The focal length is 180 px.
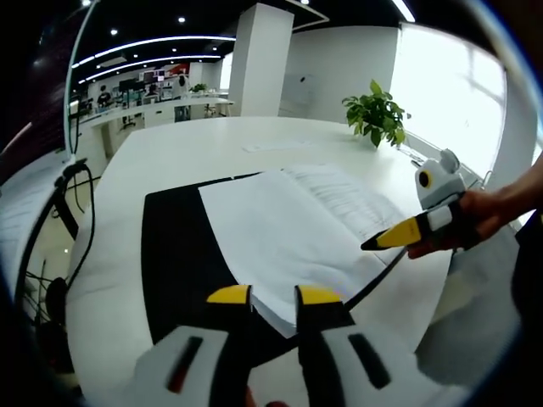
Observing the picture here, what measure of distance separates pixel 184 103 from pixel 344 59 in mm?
2545

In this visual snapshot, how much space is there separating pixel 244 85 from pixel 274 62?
25.89 inches

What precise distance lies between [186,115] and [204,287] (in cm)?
477.4

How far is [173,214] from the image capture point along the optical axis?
257 mm

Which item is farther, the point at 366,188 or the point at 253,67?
the point at 253,67

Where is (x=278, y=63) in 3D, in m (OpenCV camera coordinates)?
(0.086, -2.304, 2.270)

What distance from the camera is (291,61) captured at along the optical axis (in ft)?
9.360

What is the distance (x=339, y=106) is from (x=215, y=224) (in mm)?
2965

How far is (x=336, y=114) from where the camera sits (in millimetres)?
2562

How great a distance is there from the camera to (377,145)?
2.498 feet

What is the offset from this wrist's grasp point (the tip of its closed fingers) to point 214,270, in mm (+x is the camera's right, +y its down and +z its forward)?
(-73, 21, 77)

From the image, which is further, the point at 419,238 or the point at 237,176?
the point at 237,176

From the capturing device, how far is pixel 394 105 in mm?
692

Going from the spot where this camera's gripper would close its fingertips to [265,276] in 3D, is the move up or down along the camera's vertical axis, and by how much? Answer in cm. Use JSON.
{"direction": "down", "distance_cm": 2.6}

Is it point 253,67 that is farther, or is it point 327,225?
point 253,67

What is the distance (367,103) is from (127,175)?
108.3 centimetres

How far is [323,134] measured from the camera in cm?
86.5

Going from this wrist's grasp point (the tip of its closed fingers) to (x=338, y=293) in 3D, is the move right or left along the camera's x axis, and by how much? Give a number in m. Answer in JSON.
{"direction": "right", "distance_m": 0.072}

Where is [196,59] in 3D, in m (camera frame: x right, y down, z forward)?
(-2.872, -5.367, 4.580)

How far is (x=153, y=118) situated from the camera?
1.606 meters

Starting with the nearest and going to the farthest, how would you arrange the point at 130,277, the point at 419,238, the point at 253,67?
the point at 419,238, the point at 130,277, the point at 253,67

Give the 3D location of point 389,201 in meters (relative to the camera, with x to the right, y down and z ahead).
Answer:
(0.270, -0.005, 0.356)

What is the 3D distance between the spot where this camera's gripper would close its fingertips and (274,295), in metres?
0.072

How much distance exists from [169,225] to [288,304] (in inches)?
7.85

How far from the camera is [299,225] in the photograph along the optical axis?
268 millimetres

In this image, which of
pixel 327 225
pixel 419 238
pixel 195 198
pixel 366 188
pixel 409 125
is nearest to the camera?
pixel 419 238

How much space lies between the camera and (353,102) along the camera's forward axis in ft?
2.708
